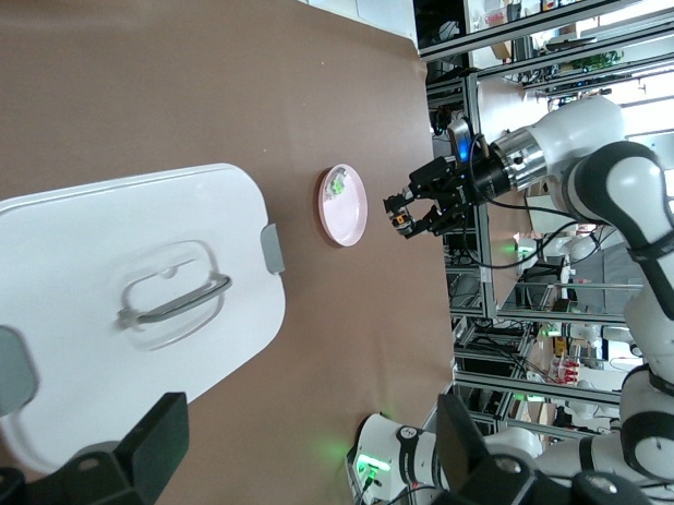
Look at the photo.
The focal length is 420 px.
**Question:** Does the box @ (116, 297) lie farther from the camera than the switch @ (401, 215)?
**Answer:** nope

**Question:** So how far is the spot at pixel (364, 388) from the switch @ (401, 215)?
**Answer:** ~57.5 centimetres

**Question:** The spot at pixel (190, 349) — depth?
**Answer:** ~44.5 centimetres

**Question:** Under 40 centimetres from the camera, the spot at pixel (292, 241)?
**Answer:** nope

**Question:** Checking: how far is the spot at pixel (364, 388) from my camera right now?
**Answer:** ~104.0 centimetres

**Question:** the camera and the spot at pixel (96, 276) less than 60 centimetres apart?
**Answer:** yep

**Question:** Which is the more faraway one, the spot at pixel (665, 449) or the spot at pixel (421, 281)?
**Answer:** the spot at pixel (421, 281)

